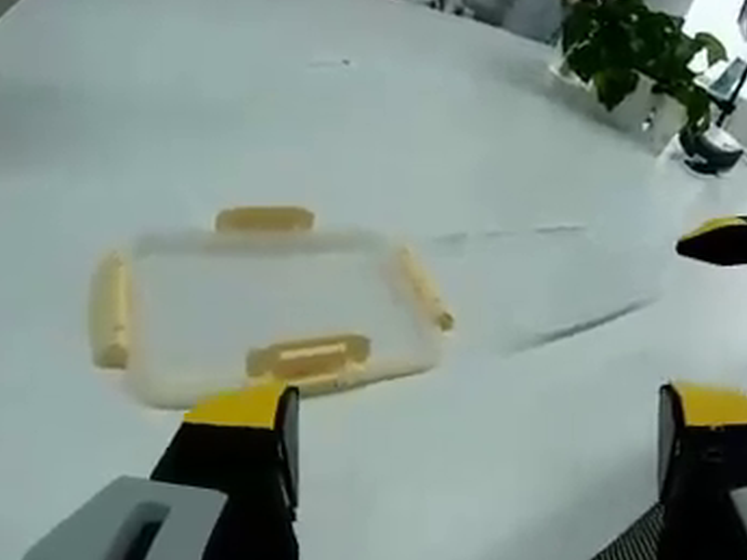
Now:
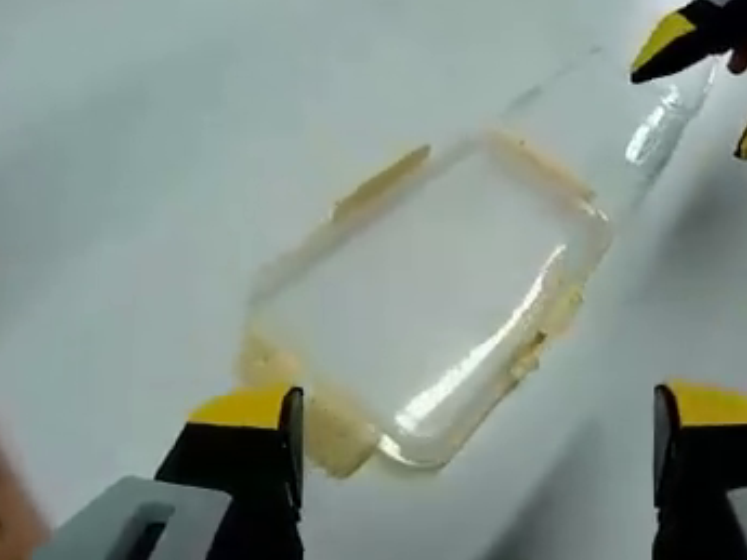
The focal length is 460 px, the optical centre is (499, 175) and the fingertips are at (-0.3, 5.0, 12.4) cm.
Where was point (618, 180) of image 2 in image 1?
[496, 331]
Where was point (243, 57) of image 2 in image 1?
[267, 123]
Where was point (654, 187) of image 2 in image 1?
[543, 347]
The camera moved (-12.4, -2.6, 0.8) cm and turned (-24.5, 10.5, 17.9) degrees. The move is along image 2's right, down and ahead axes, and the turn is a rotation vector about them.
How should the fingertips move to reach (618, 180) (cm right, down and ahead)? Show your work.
Match in image 1: (496, 331)
Lens distortion: small
With the camera's turn undone = (496, 331) rotated by (24.5, -10.5, -17.9) degrees = (429, 138)
Disparity in x = 429 - 618 = -189 px
Pixels from centre = 429 - 499 = -70 px
Depth = (focal length × move right - pixels from centre × move ahead) / disparity = (460 × (-12.4) - (-70) × 0.8) / (-189) = (-5704 - (-56)) / (-189) = -5648 / (-189) = 29.9 cm
Right of the camera ≈ 7.9 cm
Down from the camera ≈ 0.4 cm
Offset = (right, down, depth) - fingertips = (7.9, 0.4, 29.9) - (-0.3, 5.0, 12.4) = (8.2, -4.6, 17.5) cm
Between the fingers? no
